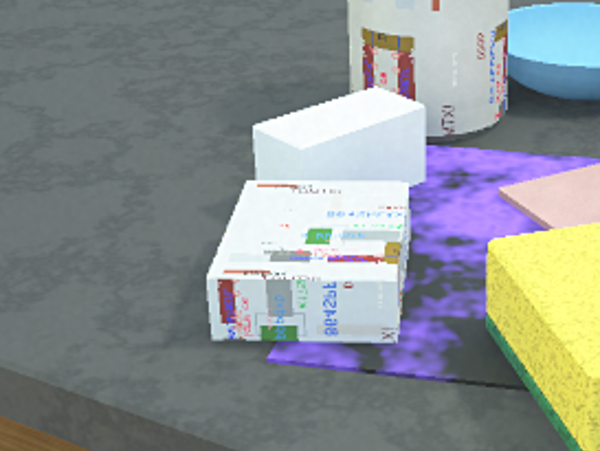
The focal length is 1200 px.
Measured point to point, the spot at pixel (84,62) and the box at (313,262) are 0.357 meters apart.
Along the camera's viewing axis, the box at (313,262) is 0.455 meters out.
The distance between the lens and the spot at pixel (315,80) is 0.721 meters.
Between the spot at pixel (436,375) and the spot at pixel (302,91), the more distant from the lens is the spot at pixel (302,91).
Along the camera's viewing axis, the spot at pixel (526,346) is 0.415 meters out.
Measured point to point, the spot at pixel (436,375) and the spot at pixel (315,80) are 0.323 meters apart.
